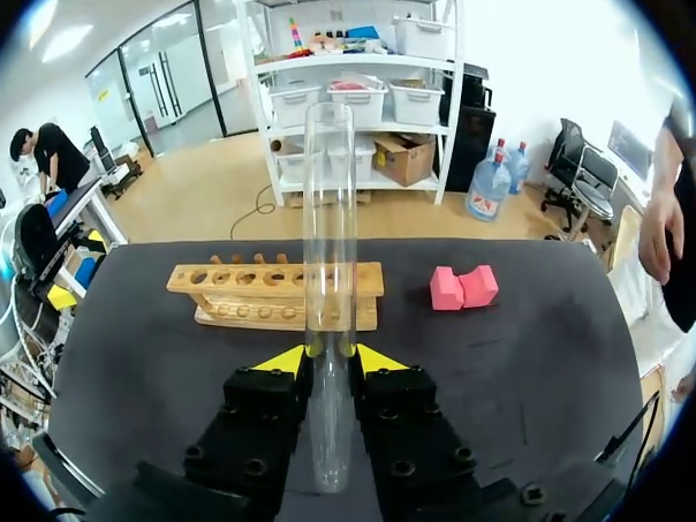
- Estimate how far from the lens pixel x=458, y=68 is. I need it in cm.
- 90.2cm from the camera.
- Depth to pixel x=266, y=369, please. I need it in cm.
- 8.3cm.
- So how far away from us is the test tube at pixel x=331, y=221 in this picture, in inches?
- I'd say 3.9in.
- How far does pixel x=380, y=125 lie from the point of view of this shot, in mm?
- Looks like 1214mm.
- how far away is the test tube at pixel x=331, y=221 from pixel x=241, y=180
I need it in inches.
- Close to 89.7in.
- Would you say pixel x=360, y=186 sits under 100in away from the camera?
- yes
